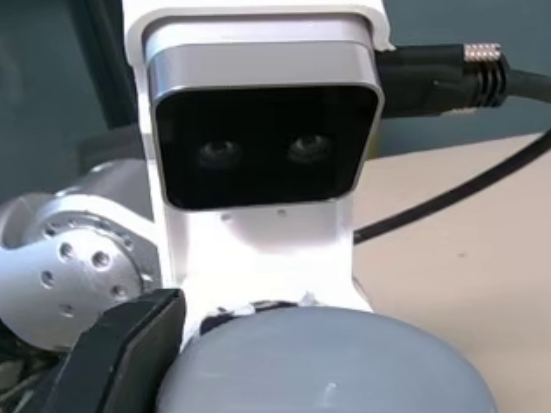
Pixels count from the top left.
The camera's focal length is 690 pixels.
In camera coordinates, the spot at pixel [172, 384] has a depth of 10.6 centimetres.
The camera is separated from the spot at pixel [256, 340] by 11.3 centimetres.
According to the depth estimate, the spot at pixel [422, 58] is 14.8 centimetres from the camera.
